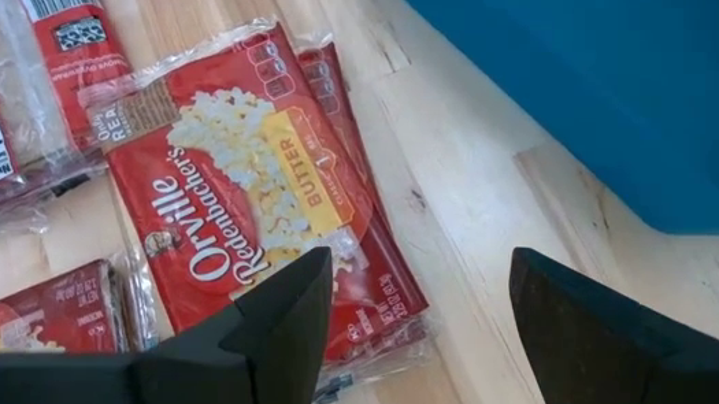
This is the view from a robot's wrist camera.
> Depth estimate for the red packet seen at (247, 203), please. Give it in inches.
About 8.0in
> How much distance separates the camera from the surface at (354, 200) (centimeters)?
About 20.0cm
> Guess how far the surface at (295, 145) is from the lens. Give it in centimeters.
About 20.8cm
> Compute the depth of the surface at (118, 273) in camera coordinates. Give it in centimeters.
About 23.0cm
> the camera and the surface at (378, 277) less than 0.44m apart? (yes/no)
Yes
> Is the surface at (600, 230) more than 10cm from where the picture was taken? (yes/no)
Yes
